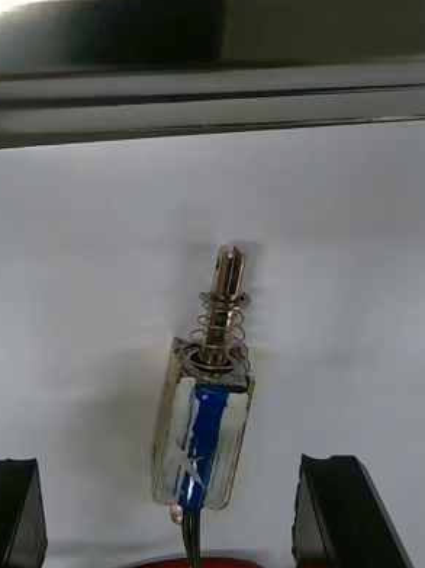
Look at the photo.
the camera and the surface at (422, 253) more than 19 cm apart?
no
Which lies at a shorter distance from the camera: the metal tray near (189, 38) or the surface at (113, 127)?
The metal tray near (189, 38) is closest.
